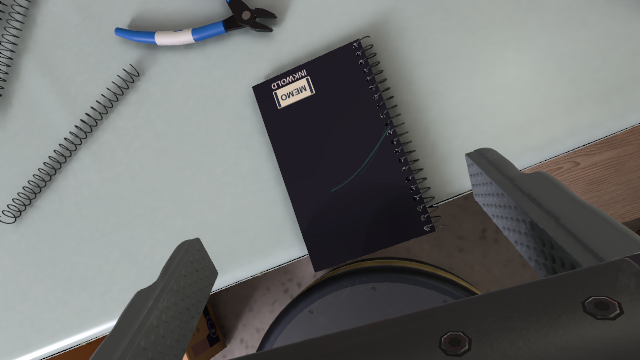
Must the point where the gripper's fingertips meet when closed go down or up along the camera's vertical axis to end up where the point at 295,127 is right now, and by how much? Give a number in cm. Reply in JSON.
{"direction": "up", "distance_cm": 4.9}

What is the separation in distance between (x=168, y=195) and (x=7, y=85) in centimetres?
17.1

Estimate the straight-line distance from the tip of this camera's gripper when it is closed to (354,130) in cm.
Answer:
9.2

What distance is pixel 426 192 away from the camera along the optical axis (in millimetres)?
230

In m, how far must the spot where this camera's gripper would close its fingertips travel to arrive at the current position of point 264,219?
0.103

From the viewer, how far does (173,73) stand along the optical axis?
0.895ft

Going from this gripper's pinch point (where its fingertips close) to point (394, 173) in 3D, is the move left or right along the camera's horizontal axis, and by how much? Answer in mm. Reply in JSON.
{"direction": "right", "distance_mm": 39}

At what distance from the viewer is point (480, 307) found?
2.38 inches

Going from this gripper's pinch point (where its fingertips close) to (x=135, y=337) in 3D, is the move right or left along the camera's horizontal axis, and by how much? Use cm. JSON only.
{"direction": "left", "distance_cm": 5.8}

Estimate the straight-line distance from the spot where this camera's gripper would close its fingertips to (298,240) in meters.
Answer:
0.092

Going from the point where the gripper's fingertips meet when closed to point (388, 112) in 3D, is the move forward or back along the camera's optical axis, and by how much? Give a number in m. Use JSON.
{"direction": "forward", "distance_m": 0.075}

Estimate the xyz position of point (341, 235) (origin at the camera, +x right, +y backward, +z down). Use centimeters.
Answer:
(1.3, -23.0, 3.3)

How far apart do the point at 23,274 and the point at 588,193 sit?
91.2 centimetres

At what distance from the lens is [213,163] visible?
0.260 m

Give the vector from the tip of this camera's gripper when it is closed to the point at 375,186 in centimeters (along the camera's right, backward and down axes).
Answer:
(2.8, -7.3, -1.1)

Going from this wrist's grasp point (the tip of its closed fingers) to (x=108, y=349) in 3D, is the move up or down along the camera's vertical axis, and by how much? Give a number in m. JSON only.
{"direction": "down", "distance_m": 0.032}

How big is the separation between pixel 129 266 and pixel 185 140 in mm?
96

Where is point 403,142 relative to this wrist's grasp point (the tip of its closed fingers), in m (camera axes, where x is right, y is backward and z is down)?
(0.047, -0.080, -0.039)

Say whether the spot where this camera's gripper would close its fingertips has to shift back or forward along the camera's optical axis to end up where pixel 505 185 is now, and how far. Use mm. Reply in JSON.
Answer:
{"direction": "back", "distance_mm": 41}

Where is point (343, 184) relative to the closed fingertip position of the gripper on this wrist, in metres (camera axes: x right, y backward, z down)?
(0.009, -0.077, -0.013)
